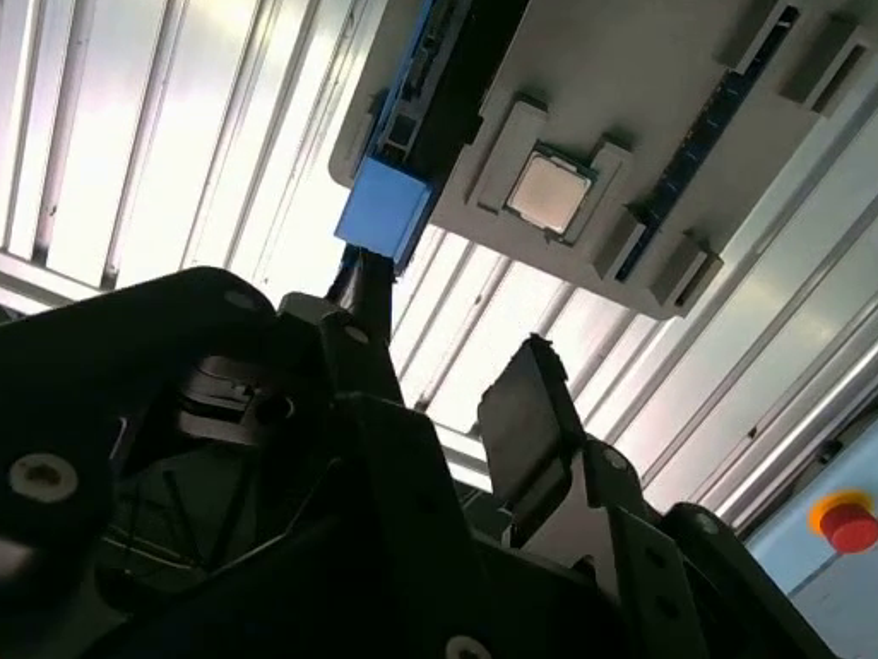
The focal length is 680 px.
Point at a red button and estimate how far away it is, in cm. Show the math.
Location: (844, 521)
Edges: (813, 534), (873, 513)
Size in pixels = sqrt((873 - 813)^2 + (534 - 513)^2) = 64 px
Physical size: about 3.8 cm
Depth = focal length * physical size / size in pixels = 680 * 3.8 / 64 = 40.4 cm
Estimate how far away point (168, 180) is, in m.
0.36
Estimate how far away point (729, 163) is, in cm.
33.5
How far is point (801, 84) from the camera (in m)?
0.30
